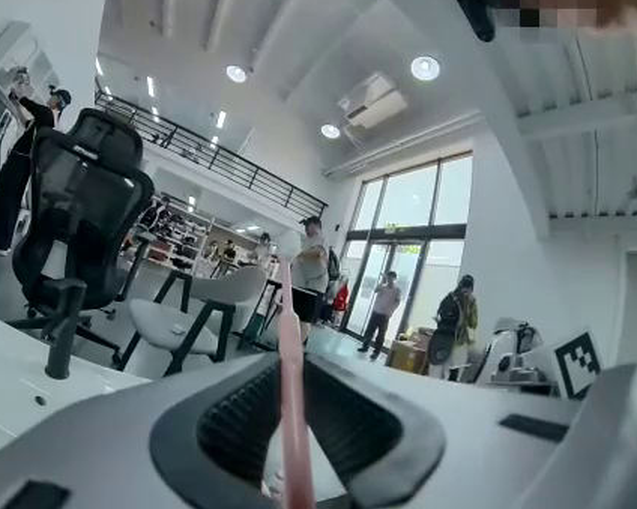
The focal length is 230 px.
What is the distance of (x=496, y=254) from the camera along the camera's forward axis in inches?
115.04

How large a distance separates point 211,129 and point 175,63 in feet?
7.302

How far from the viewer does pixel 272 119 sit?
19.821ft

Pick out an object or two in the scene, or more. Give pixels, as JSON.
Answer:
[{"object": "thin pink stick", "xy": [290, 433]}]

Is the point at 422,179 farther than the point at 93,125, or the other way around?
the point at 422,179

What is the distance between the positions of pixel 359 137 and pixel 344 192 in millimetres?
1673

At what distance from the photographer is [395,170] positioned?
5.787 m

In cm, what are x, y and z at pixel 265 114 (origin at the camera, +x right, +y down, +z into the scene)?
(-151.6, -418.6, 592.4)

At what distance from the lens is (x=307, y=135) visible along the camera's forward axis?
21.290 ft

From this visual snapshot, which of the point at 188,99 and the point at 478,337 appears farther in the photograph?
the point at 188,99

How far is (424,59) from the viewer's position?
309.6 cm

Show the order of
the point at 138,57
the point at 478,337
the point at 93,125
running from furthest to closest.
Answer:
1. the point at 138,57
2. the point at 478,337
3. the point at 93,125

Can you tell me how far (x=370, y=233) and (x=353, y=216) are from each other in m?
0.948

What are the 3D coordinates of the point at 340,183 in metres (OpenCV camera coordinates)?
(0.711, -2.217, 6.935)

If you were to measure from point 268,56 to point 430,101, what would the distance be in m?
4.087

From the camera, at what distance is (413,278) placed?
4.415 metres

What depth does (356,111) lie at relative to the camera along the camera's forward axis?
14.498 feet

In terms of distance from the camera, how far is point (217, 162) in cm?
557.7
